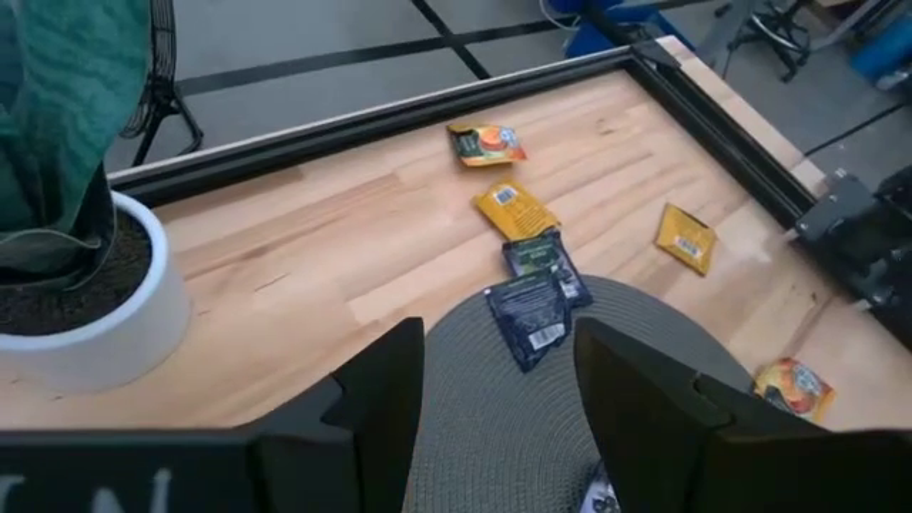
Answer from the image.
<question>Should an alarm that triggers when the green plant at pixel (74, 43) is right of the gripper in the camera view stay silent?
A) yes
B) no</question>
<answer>A</answer>
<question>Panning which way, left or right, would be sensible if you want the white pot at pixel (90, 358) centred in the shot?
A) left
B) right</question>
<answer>A</answer>
